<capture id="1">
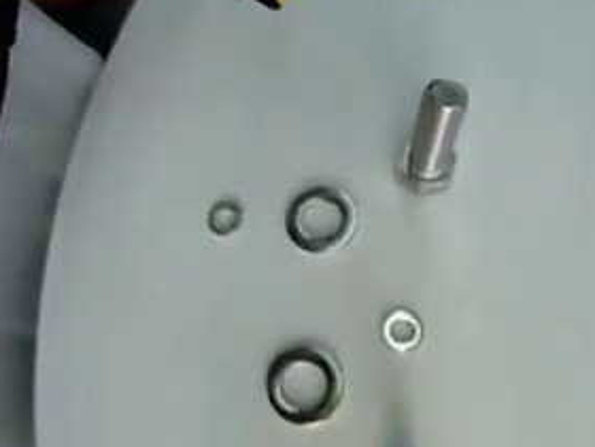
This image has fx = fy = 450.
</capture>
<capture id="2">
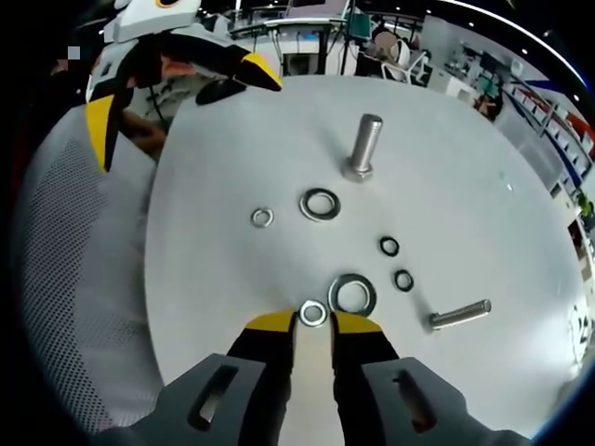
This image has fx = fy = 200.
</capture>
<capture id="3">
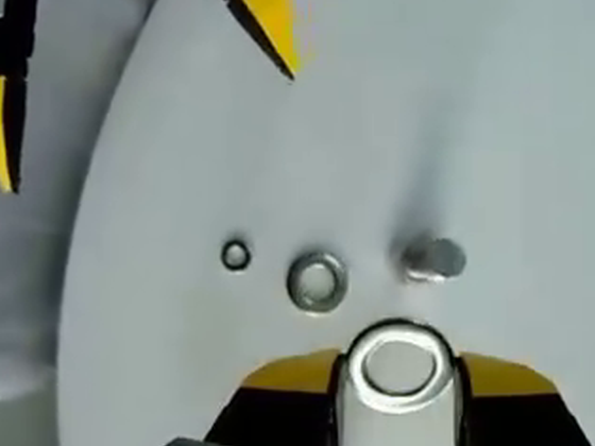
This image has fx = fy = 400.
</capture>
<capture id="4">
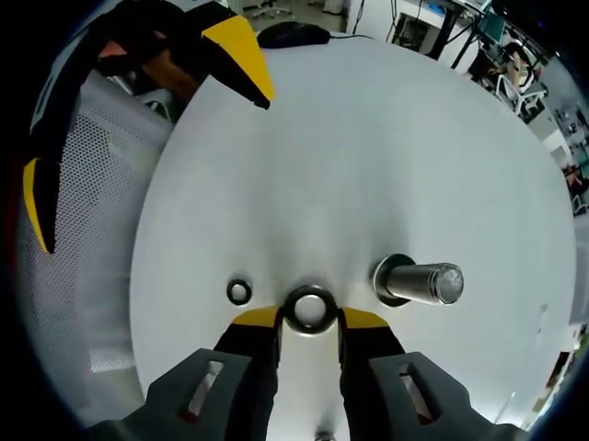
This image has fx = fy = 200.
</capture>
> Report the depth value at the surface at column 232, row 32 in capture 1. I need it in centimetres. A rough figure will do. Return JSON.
{"result_cm": 30}
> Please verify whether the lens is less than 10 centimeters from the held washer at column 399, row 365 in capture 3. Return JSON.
{"result": false}
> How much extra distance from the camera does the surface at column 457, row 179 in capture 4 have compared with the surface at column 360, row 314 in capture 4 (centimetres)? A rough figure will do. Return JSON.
{"result_cm": 5}
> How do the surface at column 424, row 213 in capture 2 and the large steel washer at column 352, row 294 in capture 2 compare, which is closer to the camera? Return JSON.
{"result": "large steel washer at column 352, row 294 in capture 2"}
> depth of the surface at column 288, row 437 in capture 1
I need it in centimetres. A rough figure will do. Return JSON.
{"result_cm": 18}
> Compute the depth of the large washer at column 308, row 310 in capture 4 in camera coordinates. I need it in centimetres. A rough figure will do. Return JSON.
{"result_cm": 12}
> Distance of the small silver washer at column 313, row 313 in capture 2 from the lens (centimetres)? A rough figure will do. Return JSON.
{"result_cm": 12}
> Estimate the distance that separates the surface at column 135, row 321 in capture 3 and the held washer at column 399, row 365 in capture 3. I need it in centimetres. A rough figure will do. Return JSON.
{"result_cm": 17}
